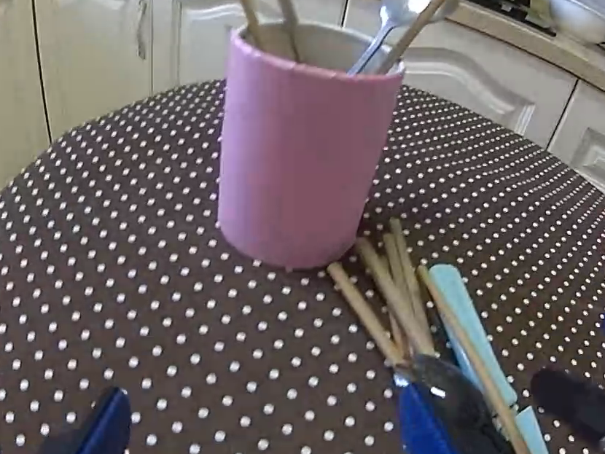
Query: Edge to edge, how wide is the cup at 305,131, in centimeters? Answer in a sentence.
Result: The real-world width of the cup at 305,131 is close to 7.6 cm.
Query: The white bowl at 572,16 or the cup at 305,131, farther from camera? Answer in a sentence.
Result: For the white bowl at 572,16 versus the cup at 305,131, the deeper object is the white bowl.
